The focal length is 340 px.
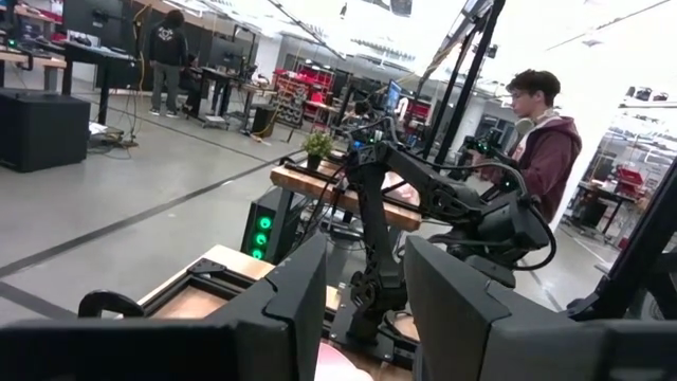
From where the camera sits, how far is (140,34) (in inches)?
149.24

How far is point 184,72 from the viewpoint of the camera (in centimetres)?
537.6

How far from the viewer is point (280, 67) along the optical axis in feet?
18.918

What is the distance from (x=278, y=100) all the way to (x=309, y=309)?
6.096 metres

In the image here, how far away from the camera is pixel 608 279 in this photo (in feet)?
1.835

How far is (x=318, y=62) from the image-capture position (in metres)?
5.633

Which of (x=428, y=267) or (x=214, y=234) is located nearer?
(x=428, y=267)

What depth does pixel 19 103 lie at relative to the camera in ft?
8.315

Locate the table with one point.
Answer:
[355,199]

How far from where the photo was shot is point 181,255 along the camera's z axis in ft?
7.517

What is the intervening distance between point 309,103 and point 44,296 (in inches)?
181.91

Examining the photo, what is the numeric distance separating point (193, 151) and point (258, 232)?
2.634m

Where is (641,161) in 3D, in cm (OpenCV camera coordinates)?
(431.9, -45.9, 486.5)

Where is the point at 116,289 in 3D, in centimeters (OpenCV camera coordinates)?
(-120.3, 51.6, 182.2)

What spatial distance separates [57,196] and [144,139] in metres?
1.975

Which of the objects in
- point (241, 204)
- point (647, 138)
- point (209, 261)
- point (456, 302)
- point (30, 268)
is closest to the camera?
point (456, 302)

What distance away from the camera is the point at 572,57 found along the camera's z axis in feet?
13.732

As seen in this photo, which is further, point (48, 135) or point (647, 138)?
point (647, 138)
